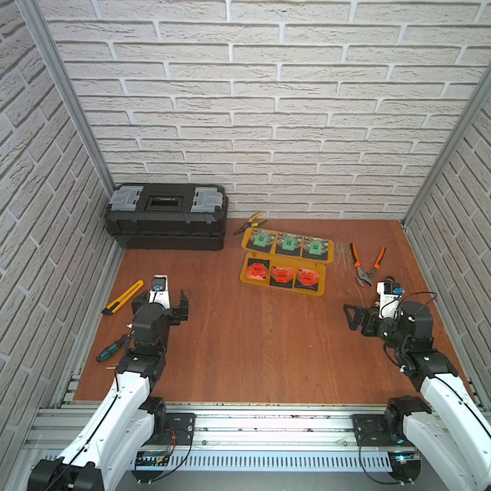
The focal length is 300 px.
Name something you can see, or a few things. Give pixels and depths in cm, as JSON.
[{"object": "black plastic toolbox", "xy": [155, 216], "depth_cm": 100.7}, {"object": "yellow utility knife", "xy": [126, 296], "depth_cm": 98.8}, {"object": "yellow black small pliers", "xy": [253, 221], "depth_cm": 122.3}, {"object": "orange handled groove pliers", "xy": [363, 277], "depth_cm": 104.4}]
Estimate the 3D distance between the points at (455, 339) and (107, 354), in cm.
108.6
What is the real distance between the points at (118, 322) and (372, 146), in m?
1.025
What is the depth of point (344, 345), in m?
0.906
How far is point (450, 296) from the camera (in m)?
1.007
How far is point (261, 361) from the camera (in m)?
0.872
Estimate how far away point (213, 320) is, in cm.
95.5
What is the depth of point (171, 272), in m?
1.069
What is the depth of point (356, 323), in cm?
74.7
